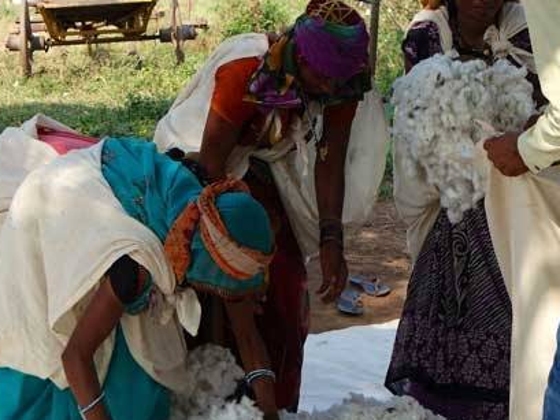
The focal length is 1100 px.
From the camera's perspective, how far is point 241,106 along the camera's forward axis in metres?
2.79

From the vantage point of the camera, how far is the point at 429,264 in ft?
9.73

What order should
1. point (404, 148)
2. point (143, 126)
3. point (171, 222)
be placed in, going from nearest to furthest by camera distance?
point (171, 222) < point (404, 148) < point (143, 126)

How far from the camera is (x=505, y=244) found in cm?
266

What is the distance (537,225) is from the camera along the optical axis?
2.54 metres

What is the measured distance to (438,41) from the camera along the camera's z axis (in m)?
3.06

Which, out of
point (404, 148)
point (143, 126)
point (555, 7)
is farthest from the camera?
point (143, 126)

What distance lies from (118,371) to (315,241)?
789 millimetres

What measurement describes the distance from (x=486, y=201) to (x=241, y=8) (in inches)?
430

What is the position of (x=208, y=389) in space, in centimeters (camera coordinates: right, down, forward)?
(-17, 42, 264)

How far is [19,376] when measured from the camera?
8.20ft

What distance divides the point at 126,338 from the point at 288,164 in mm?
749

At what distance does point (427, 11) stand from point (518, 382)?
1.14 meters

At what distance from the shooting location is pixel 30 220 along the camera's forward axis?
2.41m

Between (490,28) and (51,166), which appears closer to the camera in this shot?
(51,166)

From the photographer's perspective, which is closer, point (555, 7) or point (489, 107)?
point (555, 7)

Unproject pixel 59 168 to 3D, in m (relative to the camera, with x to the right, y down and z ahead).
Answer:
(-0.48, -0.09, 2.45)

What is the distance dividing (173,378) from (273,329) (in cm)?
48

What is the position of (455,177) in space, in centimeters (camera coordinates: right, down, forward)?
(45, -8, 278)

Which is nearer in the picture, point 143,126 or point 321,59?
point 321,59

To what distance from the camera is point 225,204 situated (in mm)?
2353

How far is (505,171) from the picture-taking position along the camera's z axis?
2399mm

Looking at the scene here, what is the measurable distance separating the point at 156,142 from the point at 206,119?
16cm
